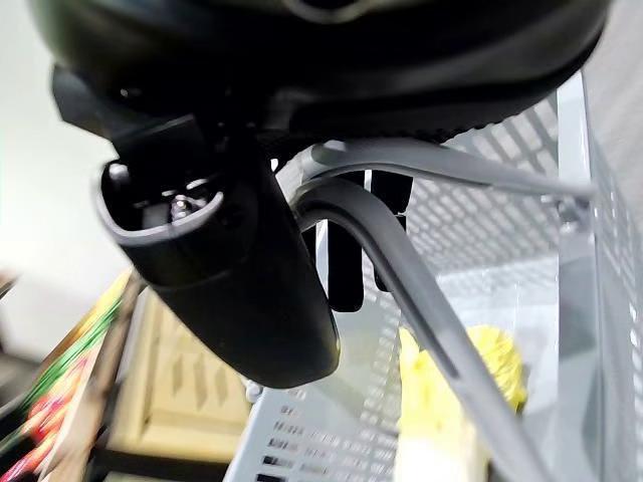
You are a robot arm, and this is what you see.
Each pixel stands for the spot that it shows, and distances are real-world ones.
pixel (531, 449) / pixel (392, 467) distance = 27.6 cm
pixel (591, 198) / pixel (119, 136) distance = 19.9 cm
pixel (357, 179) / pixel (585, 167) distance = 14.4 cm
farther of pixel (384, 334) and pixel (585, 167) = pixel (384, 334)
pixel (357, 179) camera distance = 9.2 cm
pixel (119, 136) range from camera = 5.2 cm
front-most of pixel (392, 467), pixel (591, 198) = pixel (591, 198)
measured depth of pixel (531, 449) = 9.7 cm
